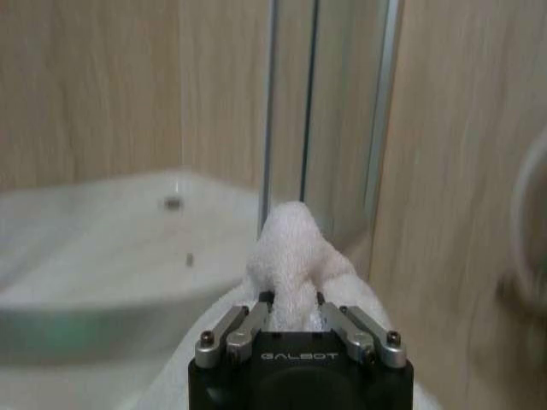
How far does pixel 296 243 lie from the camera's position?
224 mm

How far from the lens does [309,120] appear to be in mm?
448

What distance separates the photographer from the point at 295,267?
0.711ft
